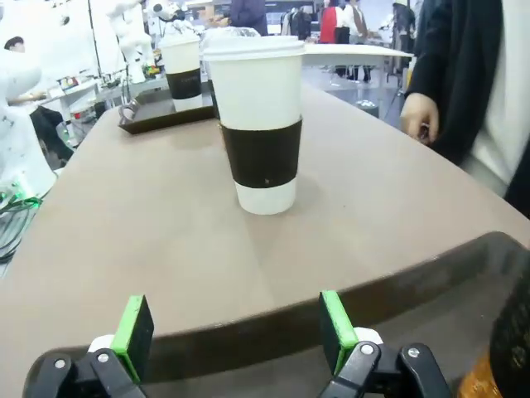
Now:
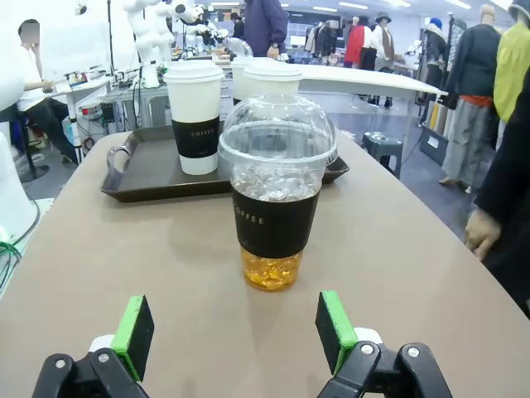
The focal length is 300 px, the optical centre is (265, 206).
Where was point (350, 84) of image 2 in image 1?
[320, 57]
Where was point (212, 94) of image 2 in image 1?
[194, 51]
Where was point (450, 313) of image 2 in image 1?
[373, 153]
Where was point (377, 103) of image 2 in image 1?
[356, 78]
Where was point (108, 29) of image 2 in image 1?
[91, 35]
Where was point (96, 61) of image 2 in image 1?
[84, 66]
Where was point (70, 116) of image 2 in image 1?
[65, 120]
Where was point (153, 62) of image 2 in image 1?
[138, 60]
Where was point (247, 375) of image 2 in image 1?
[224, 184]
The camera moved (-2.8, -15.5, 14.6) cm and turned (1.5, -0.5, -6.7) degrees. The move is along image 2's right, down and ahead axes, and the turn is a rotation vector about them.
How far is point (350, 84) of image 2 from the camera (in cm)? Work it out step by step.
In image 1: (320, 57)
Lens distortion: too large to triangulate
Depth by eye ≈ 170.4 cm
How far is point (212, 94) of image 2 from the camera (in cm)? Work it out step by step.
In image 1: (194, 51)
Lens distortion: too large to triangulate
Depth by eye ≈ 40.7 cm
